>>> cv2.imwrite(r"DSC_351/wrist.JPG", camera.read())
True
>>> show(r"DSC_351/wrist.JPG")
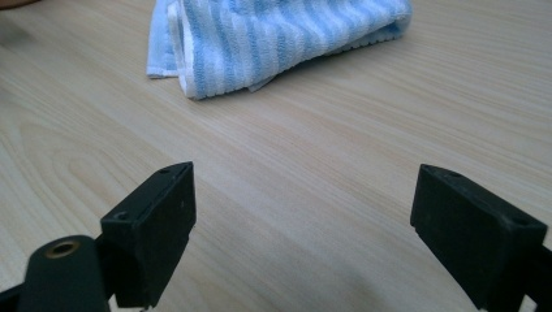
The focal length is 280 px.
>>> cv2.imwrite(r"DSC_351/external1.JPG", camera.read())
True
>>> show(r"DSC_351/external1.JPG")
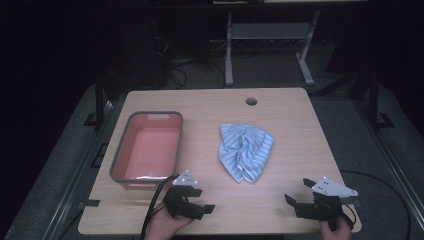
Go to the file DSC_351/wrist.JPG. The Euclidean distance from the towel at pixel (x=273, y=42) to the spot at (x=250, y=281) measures 6 inches.
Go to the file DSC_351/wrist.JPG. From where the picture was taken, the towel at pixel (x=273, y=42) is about 7 inches away.
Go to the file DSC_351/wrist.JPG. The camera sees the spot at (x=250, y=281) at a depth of 5 inches.
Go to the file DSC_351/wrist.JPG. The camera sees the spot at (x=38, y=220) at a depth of 6 inches.
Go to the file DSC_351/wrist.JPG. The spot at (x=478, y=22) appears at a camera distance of 11 inches.
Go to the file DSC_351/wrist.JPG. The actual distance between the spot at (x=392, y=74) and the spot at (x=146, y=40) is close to 8 inches.
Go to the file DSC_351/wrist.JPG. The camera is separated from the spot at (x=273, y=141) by 7 inches.
